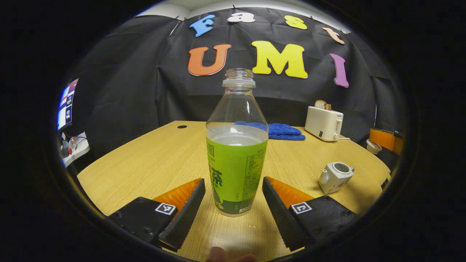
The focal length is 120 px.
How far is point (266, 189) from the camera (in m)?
0.126
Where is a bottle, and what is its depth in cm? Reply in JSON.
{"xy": [237, 133], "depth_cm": 9.5}
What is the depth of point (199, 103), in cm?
66.3
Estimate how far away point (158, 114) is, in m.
0.708
